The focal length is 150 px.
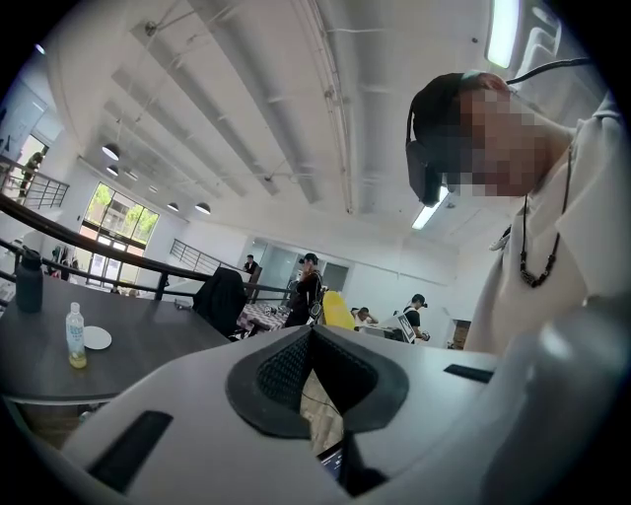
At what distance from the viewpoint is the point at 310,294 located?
1830 millimetres

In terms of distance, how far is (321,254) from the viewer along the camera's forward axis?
13.736ft

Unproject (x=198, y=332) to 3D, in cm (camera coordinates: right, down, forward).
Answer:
(-47.0, 32.2, 47.2)

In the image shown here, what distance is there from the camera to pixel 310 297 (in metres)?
1.820

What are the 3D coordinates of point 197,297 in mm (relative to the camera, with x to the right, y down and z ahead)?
(-889, 334, 939)

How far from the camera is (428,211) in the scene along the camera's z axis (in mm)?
2129

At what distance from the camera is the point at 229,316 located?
99.4 cm

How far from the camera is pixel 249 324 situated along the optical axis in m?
1.375

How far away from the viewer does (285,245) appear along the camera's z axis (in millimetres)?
4584

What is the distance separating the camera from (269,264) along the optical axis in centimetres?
510.1

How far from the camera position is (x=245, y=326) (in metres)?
1.370

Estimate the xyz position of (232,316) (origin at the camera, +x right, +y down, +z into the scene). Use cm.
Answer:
(-63.6, 48.4, 101.6)
